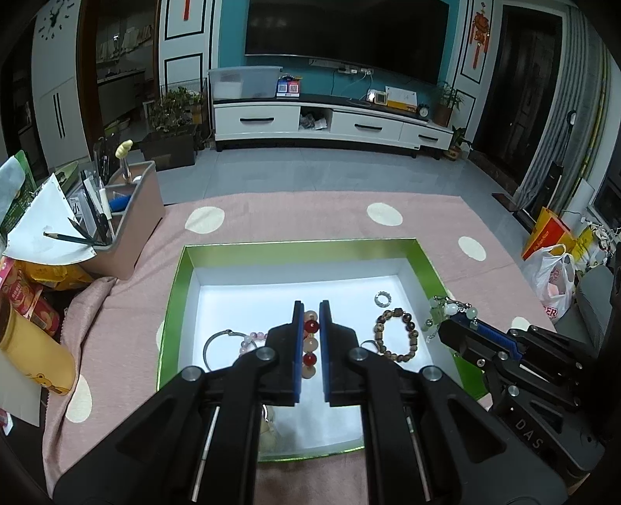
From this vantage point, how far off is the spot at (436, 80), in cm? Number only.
154.8
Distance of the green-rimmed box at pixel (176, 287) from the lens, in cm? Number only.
20.2
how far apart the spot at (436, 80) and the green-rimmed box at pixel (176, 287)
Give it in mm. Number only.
2470
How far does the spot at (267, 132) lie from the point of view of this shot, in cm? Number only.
152.6
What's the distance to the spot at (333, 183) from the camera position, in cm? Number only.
139.2
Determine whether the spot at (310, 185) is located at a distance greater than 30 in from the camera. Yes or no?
yes
